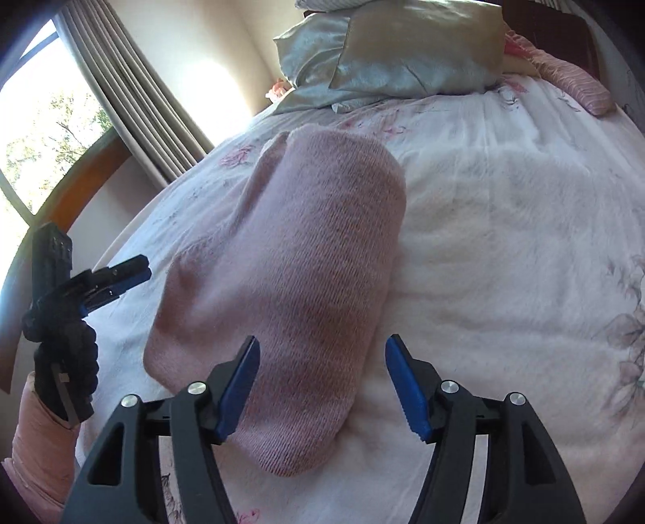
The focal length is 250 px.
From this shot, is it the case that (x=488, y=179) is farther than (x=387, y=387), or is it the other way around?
(x=488, y=179)

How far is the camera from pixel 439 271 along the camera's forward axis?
0.18m

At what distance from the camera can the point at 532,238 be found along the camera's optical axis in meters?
0.15

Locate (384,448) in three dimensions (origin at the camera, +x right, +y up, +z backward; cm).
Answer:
(3.9, -10.8, -12.3)

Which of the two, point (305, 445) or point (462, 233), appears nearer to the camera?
point (305, 445)

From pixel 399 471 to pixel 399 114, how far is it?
1.618 ft

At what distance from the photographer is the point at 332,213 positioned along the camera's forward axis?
0.490ft

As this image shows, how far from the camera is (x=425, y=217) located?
0.688ft

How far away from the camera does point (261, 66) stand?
4.457ft

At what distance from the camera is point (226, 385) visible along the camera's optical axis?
0.08m

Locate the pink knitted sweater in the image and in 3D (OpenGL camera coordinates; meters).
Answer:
(281, 290), at (-0.023, -0.010, -0.143)

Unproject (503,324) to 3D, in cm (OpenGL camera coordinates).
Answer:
(12.4, -3.4, -13.4)

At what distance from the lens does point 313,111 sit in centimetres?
58.7

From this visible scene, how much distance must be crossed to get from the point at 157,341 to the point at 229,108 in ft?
5.29

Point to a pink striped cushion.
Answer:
(581, 84)

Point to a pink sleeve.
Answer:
(40, 443)

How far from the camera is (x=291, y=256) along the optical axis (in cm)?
14.7

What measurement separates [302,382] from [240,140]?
2.117 ft

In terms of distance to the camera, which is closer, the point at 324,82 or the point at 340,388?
the point at 340,388

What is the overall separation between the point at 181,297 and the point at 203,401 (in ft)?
0.56
